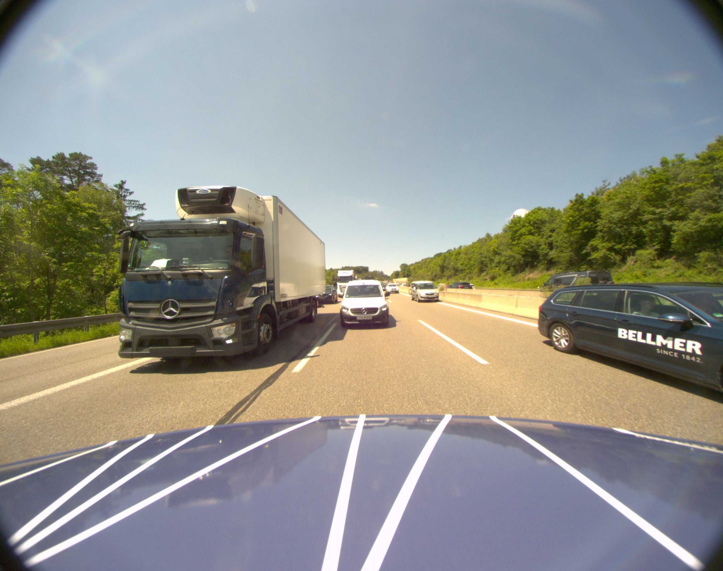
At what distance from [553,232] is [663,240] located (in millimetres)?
17997

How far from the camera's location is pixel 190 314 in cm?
461

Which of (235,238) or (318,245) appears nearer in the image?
(235,238)

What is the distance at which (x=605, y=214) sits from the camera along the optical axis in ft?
123

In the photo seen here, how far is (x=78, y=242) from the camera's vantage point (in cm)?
1720

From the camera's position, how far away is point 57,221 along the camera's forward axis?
1479 centimetres

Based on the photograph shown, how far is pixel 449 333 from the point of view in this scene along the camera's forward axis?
846cm

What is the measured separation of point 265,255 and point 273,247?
29cm

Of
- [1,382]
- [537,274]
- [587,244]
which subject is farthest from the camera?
[537,274]

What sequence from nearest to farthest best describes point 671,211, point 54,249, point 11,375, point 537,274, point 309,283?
point 11,375, point 309,283, point 54,249, point 671,211, point 537,274

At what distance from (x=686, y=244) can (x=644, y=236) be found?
17.0ft

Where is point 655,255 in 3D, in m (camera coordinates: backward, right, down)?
(-33.70, 38.86, -4.39)

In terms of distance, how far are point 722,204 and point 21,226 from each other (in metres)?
57.2

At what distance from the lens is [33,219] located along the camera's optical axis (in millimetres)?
14465

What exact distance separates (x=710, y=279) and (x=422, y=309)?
30154 millimetres

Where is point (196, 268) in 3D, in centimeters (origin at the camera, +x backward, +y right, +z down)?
(-583, -383, -47)

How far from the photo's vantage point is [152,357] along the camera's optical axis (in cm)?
457

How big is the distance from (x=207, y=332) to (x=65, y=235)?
1855cm

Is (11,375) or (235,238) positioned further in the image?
(11,375)

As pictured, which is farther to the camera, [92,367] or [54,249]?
[54,249]

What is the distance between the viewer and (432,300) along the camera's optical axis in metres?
21.4

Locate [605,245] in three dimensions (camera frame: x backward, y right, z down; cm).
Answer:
(-3777, 3617, -639)

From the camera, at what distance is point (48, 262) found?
607 inches
